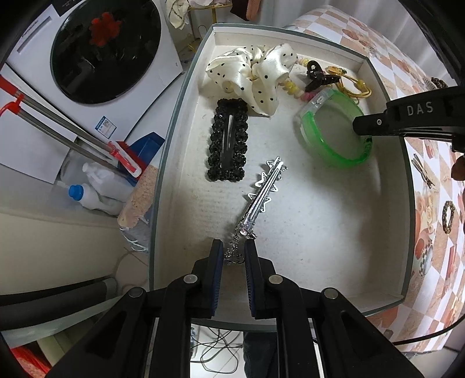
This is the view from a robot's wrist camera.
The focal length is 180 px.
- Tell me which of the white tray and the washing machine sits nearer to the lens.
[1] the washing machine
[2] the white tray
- 2
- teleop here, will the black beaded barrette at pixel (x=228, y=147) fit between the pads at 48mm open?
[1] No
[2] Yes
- 2
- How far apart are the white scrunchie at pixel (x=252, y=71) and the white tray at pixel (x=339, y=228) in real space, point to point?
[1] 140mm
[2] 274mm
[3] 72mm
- 1
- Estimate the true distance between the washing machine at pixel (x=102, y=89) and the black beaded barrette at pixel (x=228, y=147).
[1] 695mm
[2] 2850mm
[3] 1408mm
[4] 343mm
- 1
